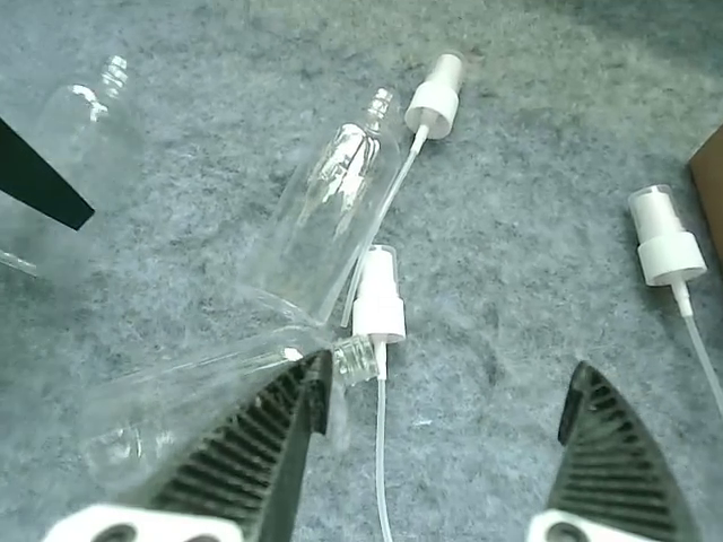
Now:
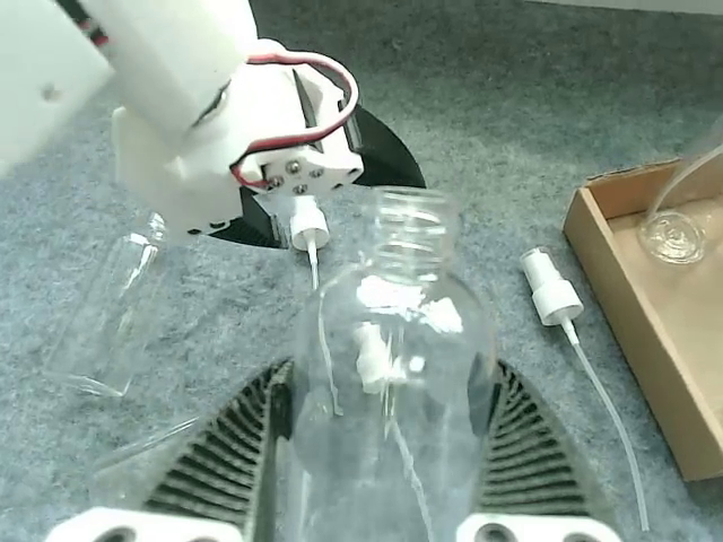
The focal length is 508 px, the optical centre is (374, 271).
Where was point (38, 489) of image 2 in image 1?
[28, 405]
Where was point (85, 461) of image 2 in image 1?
[81, 379]
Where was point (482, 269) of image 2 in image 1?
[577, 203]
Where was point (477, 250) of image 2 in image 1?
[573, 178]
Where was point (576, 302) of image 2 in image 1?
[699, 263]
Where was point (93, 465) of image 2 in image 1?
[90, 385]
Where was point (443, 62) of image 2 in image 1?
out of view
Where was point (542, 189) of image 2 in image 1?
[667, 106]
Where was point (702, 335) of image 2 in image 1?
out of view
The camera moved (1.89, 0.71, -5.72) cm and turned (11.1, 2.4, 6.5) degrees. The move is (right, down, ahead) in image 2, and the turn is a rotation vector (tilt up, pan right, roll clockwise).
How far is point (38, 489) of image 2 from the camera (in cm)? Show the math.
In image 1: (28, 405)
Lens distortion: small
With the camera's turn undone = (28, 405) rotated by (-11.1, -2.4, -6.5) degrees = (-10, 569)
Disparity in y = 569 - 489 = 80 px
Pixels from centre = 569 - 271 = 298 px
Depth = (focal length · move down - pixels from centre · move ahead) / disparity = (508 · 0.71 - 298 · (-5.72)) / 80 = (360.68 - (-1704.56)) / 80 = 2065.24 / 80 = 25.8 cm
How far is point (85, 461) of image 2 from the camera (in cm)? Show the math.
In image 1: (81, 379)
Lens distortion: small
With the camera's turn undone = (81, 379) rotated by (-11.1, -2.4, -6.5) degrees = (51, 530)
Disparity in y = 530 - 461 = 69 px
Pixels from centre = 530 - 271 = 259 px
Depth = (focal length · move down - pixels from centre · move ahead) / disparity = (508 · 0.71 - 259 · (-5.72)) / 69 = (360.68 - (-1481.48)) / 69 = 1842.16 / 69 = 26.7 cm
